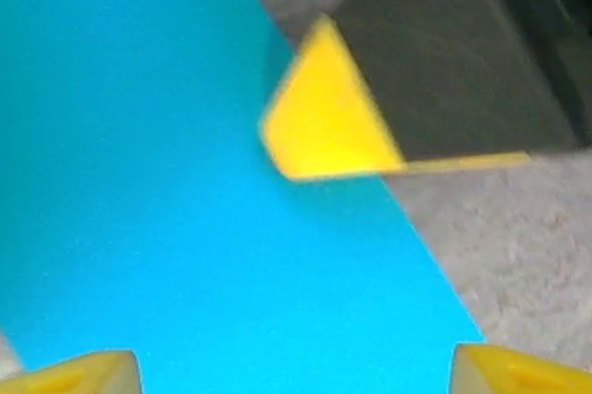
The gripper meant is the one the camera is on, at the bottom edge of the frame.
| end effector approach offset of the thin cyan-blue paper sheet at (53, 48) | 4.3 inches |
| Image vertical correction to aim the jaws at the thin cyan-blue paper sheet | up |
| side shift to align with the thin cyan-blue paper sheet | left by 2.6 inches |
